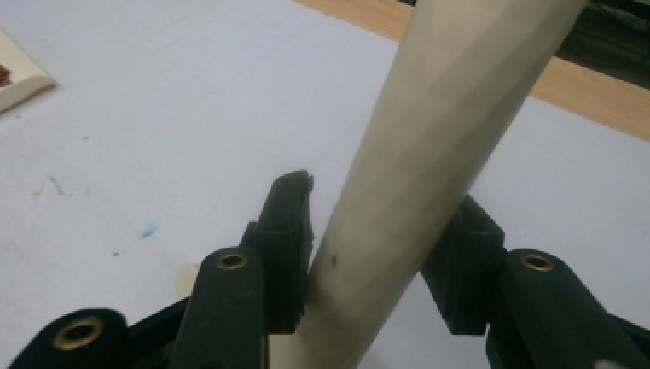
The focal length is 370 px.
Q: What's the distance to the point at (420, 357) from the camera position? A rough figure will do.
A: 186 mm
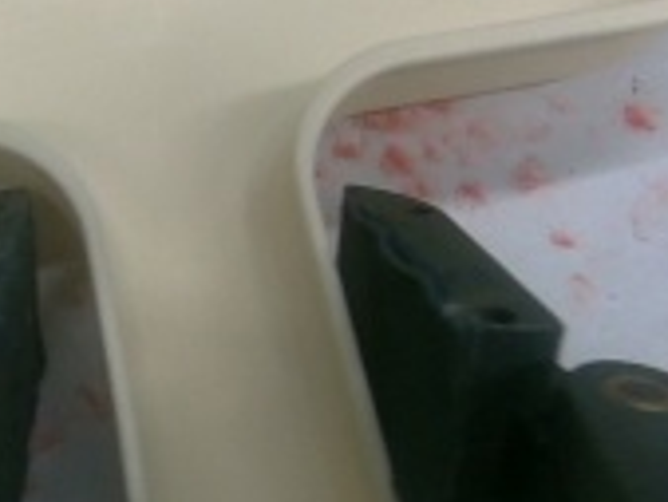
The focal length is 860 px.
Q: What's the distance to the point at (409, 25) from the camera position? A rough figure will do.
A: 114 mm
